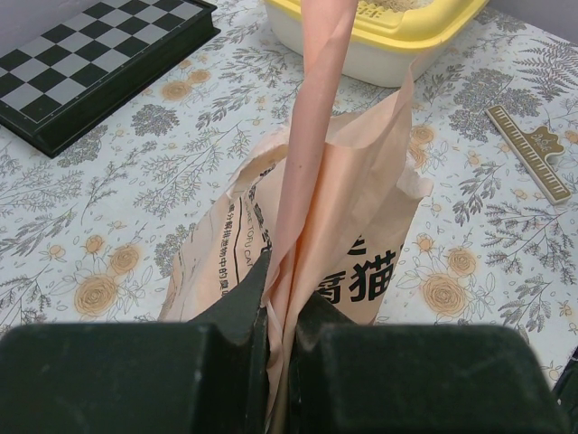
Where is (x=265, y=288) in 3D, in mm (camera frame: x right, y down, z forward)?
(-4, 17, 90)

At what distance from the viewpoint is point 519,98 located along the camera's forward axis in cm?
47.2

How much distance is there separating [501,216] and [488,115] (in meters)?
0.15

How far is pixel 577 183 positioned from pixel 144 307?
1.591 ft

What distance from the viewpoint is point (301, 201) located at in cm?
8.4

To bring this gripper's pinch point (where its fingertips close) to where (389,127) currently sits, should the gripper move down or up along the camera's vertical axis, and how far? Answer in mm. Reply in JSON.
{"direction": "up", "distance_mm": 45}

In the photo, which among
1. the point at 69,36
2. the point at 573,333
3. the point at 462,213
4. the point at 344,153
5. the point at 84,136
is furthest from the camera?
the point at 69,36

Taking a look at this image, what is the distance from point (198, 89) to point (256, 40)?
0.14 metres

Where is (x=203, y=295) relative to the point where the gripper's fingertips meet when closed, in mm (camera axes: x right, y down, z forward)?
(-35, 17, 16)

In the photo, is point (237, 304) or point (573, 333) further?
point (573, 333)

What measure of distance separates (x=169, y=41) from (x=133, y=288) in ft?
1.12

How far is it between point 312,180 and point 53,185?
0.41 metres

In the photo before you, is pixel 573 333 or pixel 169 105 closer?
pixel 573 333

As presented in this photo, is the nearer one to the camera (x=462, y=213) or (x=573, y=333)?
(x=573, y=333)

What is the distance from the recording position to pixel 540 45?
0.53 m

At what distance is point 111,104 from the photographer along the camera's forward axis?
453mm

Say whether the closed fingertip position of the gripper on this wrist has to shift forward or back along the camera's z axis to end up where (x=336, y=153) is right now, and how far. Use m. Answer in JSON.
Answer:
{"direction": "back", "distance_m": 0.066}

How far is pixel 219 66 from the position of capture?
50.6 centimetres

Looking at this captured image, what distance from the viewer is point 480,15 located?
0.58m

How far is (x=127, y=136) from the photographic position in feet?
1.43

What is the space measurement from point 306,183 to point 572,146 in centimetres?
49.6

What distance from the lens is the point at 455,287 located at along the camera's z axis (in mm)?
334

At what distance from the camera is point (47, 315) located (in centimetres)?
32.1

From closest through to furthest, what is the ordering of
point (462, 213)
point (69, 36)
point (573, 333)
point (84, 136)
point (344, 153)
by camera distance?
point (344, 153) < point (573, 333) < point (462, 213) < point (84, 136) < point (69, 36)

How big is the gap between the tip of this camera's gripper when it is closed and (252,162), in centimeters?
7.7

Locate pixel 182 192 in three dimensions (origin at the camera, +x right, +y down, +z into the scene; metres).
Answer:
(-0.109, -0.031, 0.391)

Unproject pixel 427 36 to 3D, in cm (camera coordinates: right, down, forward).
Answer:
(16.6, -20.9, 39.9)
